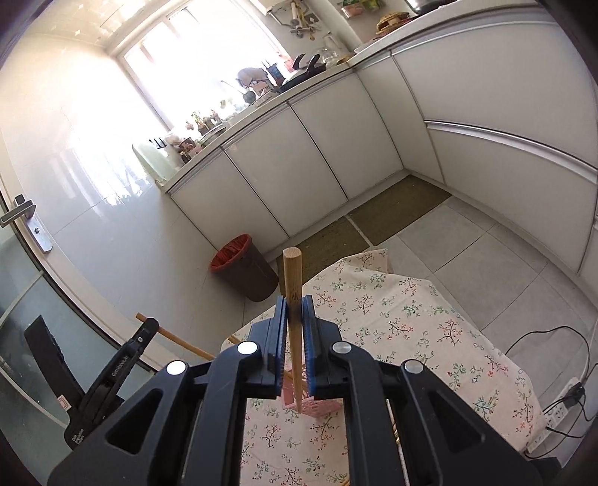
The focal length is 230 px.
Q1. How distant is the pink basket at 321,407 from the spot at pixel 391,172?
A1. 1.262 metres

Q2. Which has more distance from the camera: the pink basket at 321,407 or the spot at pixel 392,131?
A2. The spot at pixel 392,131

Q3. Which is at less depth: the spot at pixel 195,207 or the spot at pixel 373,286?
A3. The spot at pixel 373,286

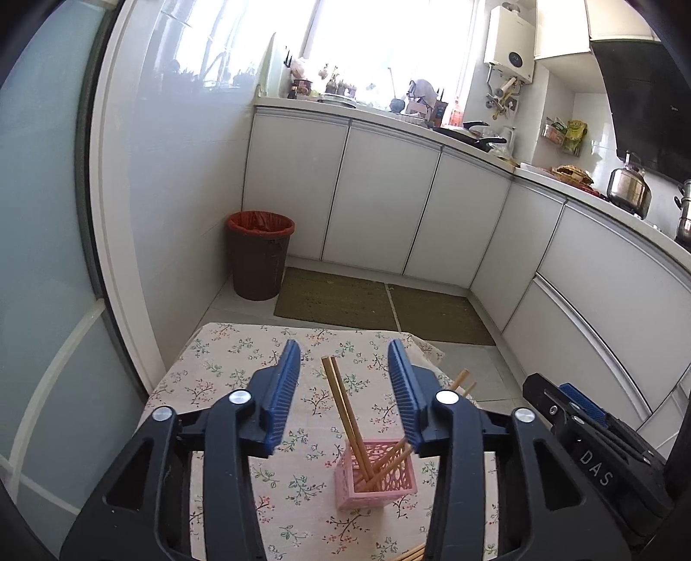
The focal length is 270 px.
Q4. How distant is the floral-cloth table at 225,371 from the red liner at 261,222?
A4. 0.775 metres

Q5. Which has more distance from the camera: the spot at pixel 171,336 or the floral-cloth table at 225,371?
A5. The spot at pixel 171,336

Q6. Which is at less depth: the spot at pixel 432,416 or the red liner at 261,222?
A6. The spot at pixel 432,416

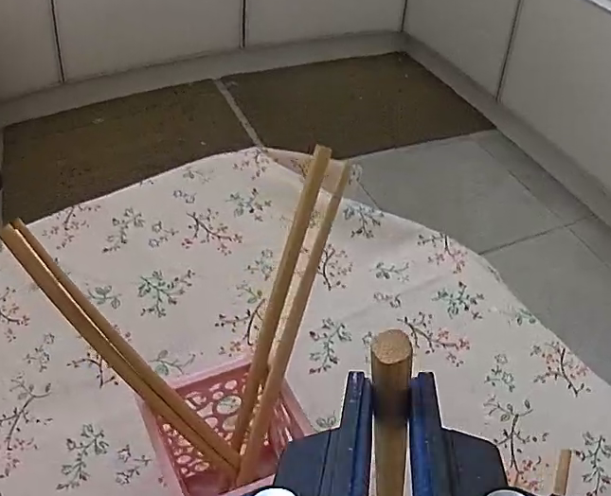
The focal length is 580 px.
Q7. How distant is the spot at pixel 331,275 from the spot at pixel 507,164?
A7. 0.733 metres

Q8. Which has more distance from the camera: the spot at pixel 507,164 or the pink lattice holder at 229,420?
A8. The spot at pixel 507,164

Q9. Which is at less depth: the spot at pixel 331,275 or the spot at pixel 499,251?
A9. The spot at pixel 331,275

